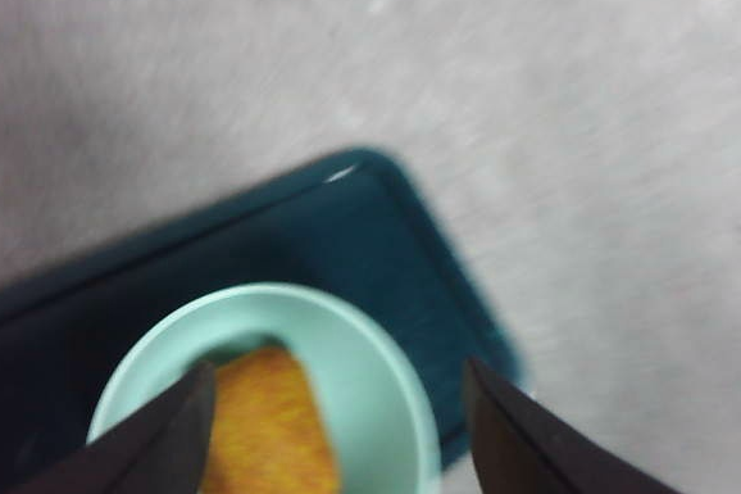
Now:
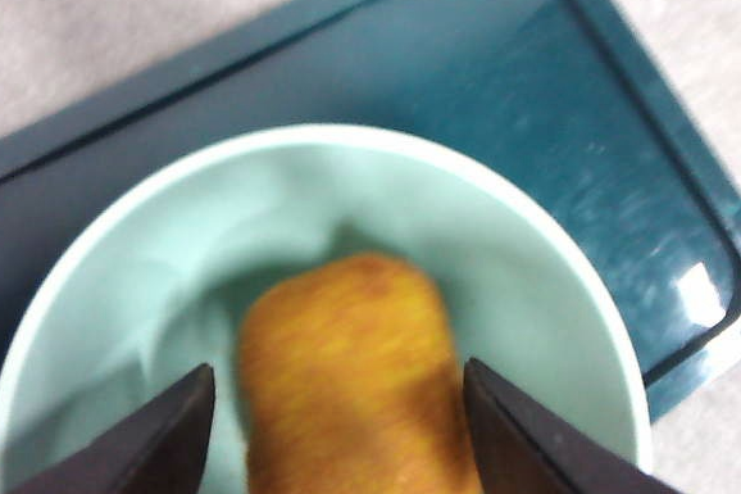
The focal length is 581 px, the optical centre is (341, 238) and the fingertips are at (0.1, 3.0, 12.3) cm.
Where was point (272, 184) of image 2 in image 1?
[230, 312]
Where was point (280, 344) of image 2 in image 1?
[224, 402]
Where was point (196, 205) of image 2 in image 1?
[190, 326]
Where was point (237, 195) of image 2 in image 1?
[211, 319]
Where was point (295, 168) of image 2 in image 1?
[244, 305]
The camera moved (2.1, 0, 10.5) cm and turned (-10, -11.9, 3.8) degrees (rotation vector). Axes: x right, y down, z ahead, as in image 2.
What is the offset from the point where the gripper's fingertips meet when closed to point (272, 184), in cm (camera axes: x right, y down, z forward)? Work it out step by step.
Same point in image 1: (230, 312)
Lens distortion: small
Without the rotation = (230, 312) rotated by (10, 11.9, -3.8) degrees = (354, 213)
Disparity in x = 354 − 272 = 82 px
Pixels from centre = 354 − 341 = 13 px
Depth = (focal length × move right − pixels from centre × move ahead) / disparity = (581 × 2.1 − 13 × 10.5) / 82 = (1220.1 − 136.5) / 82 = 1083.6 / 82 = 13.2 cm
Right of the camera = (x − centre x) × depth / focal length = (272 − 341) × 13.2 / 581 = -1.6 cm
Down from the camera = (y − centre y) × depth / focal length = (184 − 238) × 13.2 / 581 = -1.2 cm
Offset = (right, down, depth) − fingertips = (-1.6, -1.2, 13.2) − (0.1, 3.0, 12.3) = (-1.7, -4.2, 0.9) cm
Between the fingers? no
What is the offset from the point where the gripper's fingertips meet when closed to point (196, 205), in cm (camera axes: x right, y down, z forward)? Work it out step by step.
Same point in image 1: (190, 326)
Lens distortion: small
Without the rotation = (190, 326) rotated by (10, 11.9, -3.8) degrees = (318, 228)
Disparity in x = 318 − 196 = 122 px
Pixels from centre = 318 − 341 = -23 px
Depth = (focal length × move right − pixels from centre × move ahead) / disparity = (581 × 2.1 − (-23) × 10.5) / 122 = (1220.1 − (-241.5)) / 122 = 1461.6 / 122 = 12.0 cm
Right of the camera = (x − centre x) × depth / focal length = (196 − 341) × 12.0 / 581 = -3.0 cm
Down from the camera = (y − centre y) × depth / focal length = (205 − 238) × 12.0 / 581 = -0.7 cm
Offset = (right, down, depth) − fingertips = (-3.0, -0.7, 12.0) − (0.1, 3.0, 12.3) = (-3.1, -3.7, -0.3) cm
Between the fingers? no
